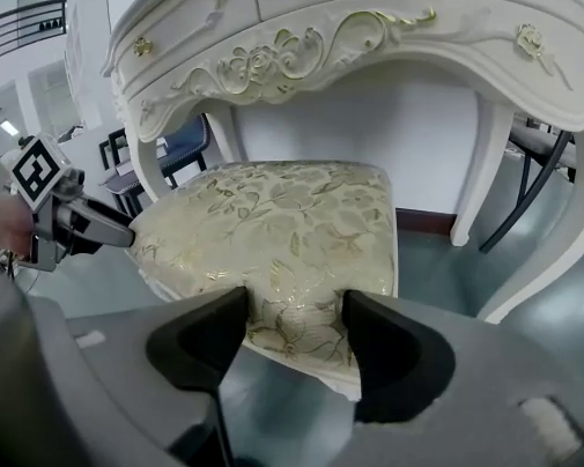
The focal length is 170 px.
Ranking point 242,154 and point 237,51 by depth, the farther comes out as point 242,154.
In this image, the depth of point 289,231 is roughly 11.6 centimetres.
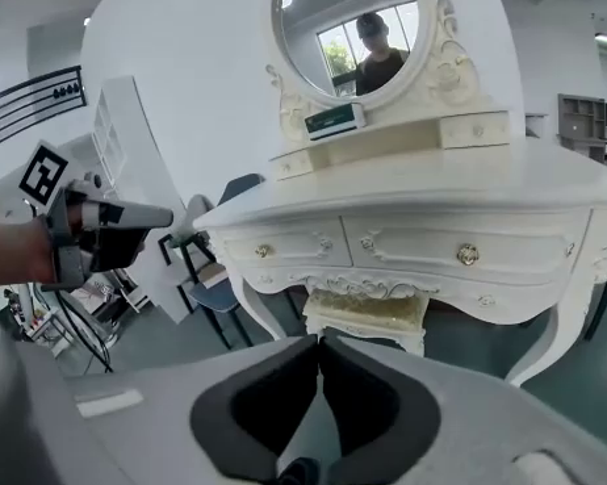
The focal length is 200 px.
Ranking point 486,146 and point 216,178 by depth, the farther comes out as point 216,178.
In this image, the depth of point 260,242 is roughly 45.6 centimetres.
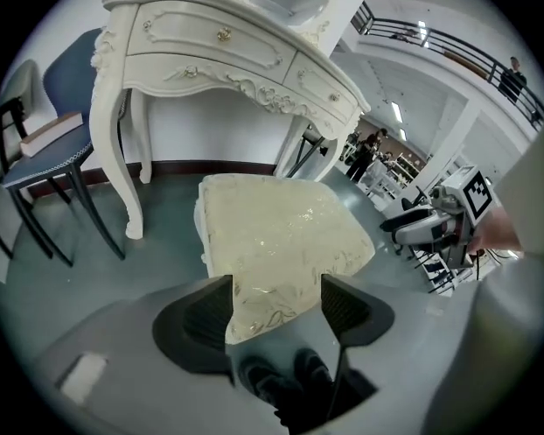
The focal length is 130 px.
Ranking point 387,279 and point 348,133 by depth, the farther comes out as point 387,279.
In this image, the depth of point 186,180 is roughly 73.4 centimetres.
